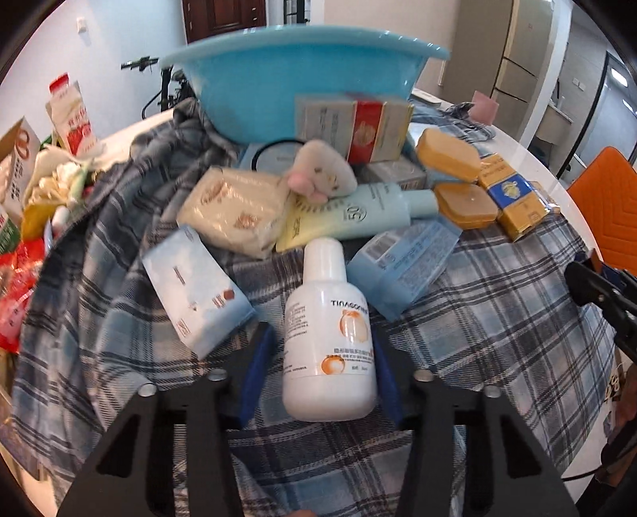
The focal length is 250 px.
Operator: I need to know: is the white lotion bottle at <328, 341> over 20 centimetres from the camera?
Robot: no
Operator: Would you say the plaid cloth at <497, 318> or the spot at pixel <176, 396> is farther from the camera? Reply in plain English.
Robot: In this photo, of the plaid cloth at <497, 318> and the spot at pixel <176, 396>, the more distant one is the plaid cloth at <497, 318>.
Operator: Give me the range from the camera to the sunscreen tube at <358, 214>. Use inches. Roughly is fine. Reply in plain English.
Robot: The sunscreen tube at <358, 214> sits 6 inches from the camera.
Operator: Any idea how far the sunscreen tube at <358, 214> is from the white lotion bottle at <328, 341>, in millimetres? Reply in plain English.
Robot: As the crow flies, the sunscreen tube at <358, 214> to the white lotion bottle at <328, 341> is 89 millimetres.
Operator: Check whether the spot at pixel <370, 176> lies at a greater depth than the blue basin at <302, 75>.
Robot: yes
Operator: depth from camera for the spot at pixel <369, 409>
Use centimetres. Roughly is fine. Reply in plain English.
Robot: The distance between the lens and the spot at pixel <369, 409> is 8 centimetres.
